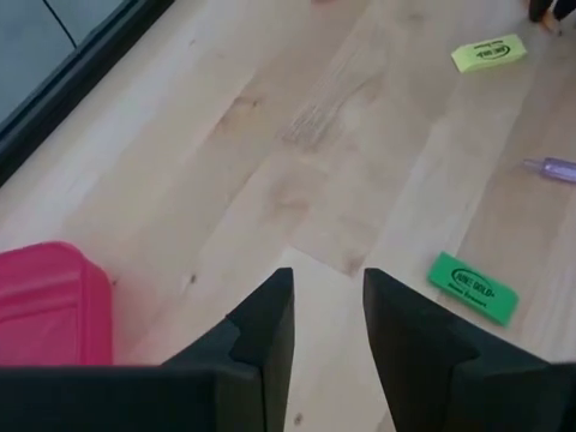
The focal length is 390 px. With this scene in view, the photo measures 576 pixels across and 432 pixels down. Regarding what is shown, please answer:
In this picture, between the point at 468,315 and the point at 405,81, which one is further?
the point at 405,81

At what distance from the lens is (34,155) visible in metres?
0.29

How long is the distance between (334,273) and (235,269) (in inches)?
2.38

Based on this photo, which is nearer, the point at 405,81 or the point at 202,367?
the point at 202,367

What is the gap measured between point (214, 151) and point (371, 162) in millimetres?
110

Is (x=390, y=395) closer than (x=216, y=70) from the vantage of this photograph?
Yes

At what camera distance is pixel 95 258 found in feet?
0.83

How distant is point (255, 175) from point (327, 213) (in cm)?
5.7

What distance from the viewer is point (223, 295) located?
0.770 feet

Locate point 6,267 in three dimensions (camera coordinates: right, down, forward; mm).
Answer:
(-166, 30, 229)

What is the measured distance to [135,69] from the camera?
31.9 cm

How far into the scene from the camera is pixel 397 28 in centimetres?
30.8

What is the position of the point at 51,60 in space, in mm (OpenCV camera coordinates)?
(-946, -621, 1560)

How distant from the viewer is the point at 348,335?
217 millimetres

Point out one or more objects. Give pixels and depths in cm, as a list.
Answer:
- green eraser [472, 286]: 21.5 cm

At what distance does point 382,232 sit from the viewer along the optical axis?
240 mm

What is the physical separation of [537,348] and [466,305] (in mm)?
41

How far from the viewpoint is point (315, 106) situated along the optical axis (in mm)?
286
